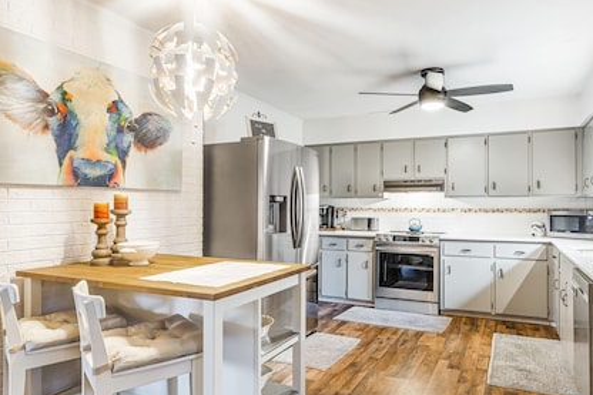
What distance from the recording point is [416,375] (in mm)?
2728

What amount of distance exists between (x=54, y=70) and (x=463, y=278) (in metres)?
3.99

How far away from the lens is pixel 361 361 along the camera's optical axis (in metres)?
3.06

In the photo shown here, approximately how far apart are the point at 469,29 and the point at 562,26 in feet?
2.07

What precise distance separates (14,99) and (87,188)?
612 millimetres

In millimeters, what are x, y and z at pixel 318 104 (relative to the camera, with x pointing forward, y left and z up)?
(4921, -318, 1159)

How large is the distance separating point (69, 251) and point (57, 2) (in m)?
1.47

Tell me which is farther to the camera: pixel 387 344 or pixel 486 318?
pixel 486 318

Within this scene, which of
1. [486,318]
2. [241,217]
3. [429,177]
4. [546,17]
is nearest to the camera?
[546,17]

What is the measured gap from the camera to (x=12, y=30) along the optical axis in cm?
230

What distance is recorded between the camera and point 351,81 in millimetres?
3957

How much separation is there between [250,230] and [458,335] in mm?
2239

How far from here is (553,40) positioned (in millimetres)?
2703

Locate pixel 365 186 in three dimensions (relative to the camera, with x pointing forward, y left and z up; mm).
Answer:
(5198, -978, 150)

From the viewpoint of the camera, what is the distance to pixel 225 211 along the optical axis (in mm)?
3433

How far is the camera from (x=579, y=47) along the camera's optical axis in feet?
9.11

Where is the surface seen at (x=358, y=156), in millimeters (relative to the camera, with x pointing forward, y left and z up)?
(5287, -892, 564)

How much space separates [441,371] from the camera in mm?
2773

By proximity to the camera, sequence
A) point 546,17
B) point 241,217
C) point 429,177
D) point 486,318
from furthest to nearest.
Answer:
point 429,177
point 486,318
point 241,217
point 546,17

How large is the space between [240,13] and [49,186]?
1567 mm

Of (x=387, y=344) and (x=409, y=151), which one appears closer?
(x=387, y=344)

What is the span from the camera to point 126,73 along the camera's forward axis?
288 cm
